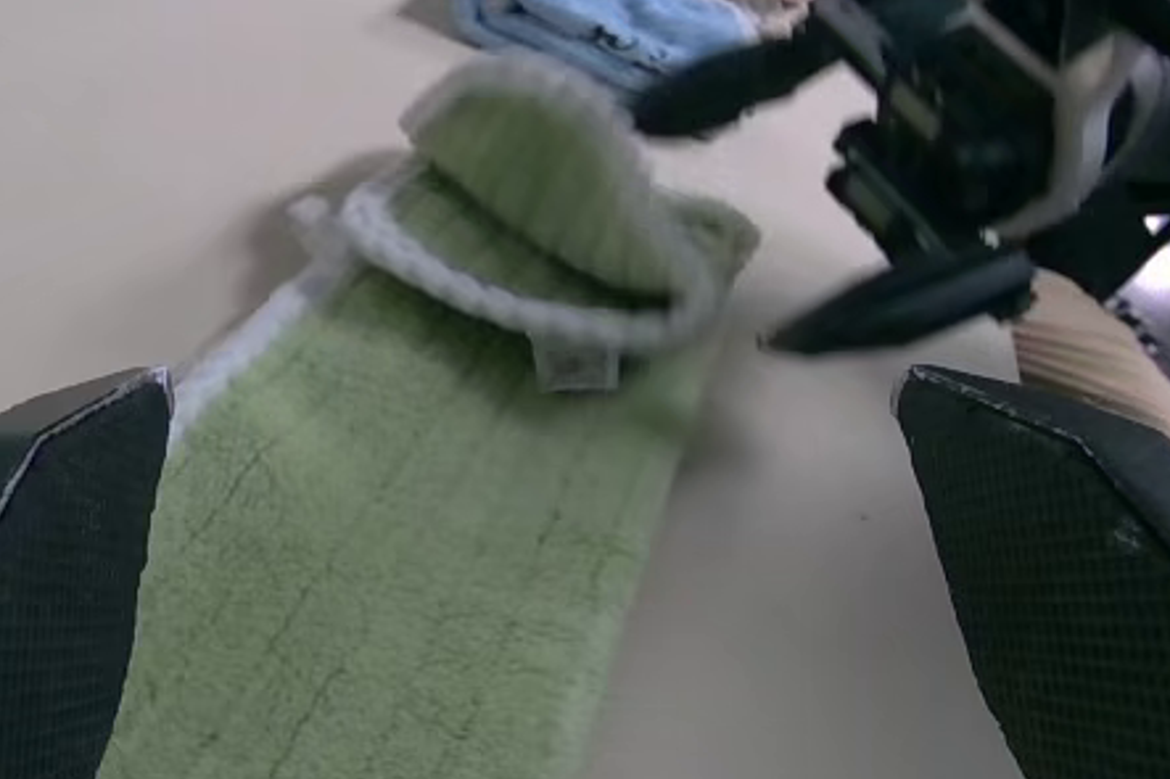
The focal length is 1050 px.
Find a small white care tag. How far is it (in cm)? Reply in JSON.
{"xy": [571, 368], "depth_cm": 26.8}
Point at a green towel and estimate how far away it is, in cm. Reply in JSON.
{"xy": [400, 534], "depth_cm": 21.4}
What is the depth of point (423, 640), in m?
0.194
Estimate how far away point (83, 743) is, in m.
0.078
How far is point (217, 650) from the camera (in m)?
0.177
